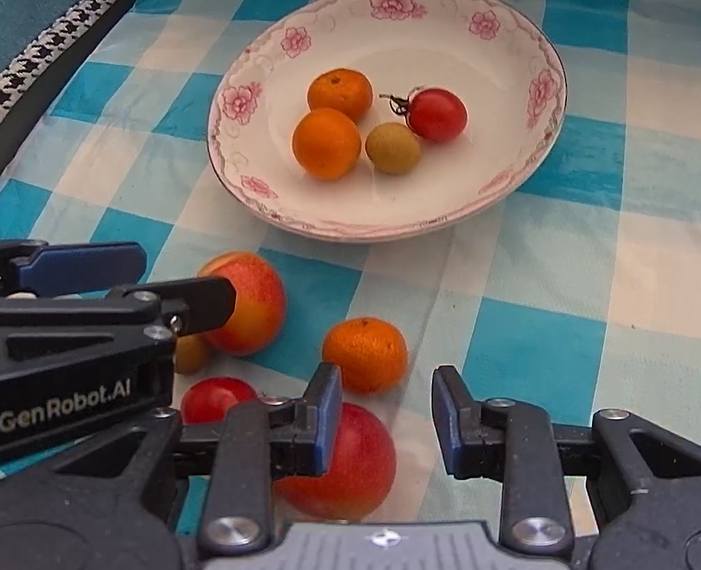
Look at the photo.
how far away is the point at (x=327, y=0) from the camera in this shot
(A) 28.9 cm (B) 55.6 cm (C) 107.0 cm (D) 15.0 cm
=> (A)
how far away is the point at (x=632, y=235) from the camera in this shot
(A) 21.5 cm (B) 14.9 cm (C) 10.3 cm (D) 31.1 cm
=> (A)
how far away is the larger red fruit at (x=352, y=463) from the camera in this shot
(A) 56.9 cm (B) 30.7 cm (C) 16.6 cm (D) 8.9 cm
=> (C)
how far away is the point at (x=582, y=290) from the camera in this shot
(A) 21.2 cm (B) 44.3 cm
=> (A)
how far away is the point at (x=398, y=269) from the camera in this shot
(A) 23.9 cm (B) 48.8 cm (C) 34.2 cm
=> (A)
